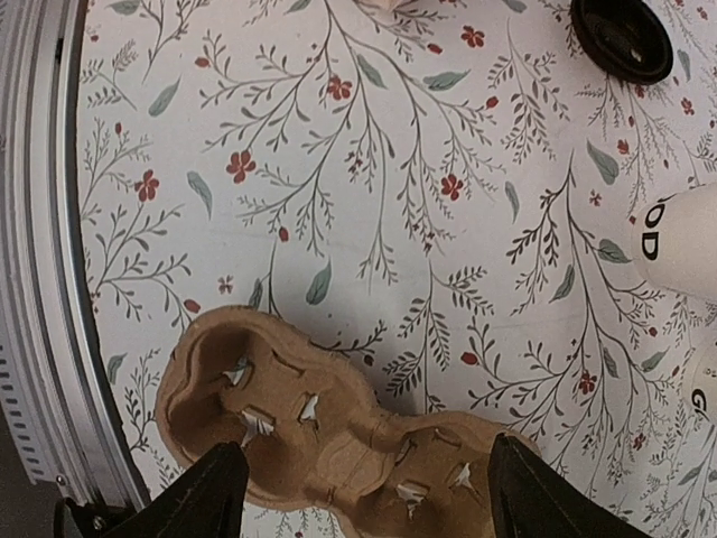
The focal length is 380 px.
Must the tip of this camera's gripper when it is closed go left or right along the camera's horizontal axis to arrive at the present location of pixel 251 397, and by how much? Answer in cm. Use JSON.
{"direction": "left", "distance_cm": 6.6}

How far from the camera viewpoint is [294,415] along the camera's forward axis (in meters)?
0.211

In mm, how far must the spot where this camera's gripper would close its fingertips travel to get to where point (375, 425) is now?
89

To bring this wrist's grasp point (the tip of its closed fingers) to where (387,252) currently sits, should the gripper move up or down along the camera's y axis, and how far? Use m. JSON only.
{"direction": "up", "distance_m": 0.060}

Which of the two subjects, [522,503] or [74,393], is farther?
[74,393]

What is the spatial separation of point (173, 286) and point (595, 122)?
0.967ft

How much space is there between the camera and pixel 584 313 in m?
0.220

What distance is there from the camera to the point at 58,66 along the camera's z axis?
0.203m

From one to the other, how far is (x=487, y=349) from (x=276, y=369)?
0.414 feet

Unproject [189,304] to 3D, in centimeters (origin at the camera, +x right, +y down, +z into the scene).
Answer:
(-10.1, 2.2, 21.2)

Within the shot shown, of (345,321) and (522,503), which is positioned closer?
(522,503)

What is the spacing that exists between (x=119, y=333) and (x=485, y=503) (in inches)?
9.93

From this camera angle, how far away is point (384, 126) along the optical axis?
0.211 m

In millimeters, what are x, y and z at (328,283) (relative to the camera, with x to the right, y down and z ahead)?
(-17, 9, 214)

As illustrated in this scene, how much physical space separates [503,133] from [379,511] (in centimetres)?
23.8

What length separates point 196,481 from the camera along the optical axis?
6.9 cm

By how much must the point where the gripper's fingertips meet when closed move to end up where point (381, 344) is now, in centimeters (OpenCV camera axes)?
(1.1, -0.8, 12.3)

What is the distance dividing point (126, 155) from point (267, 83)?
0.334 feet

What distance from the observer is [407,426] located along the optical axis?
17.5cm

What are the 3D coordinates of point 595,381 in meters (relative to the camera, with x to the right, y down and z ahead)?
(0.163, 0.080, 0.222)

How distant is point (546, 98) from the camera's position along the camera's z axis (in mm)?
213

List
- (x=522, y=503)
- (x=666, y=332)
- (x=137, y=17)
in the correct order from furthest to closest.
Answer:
1. (x=666, y=332)
2. (x=137, y=17)
3. (x=522, y=503)

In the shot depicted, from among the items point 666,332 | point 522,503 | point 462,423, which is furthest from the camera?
point 666,332

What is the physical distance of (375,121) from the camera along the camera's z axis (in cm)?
21.1

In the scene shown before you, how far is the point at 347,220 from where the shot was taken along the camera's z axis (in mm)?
213

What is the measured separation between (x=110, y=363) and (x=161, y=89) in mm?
183

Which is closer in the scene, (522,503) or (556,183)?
(522,503)
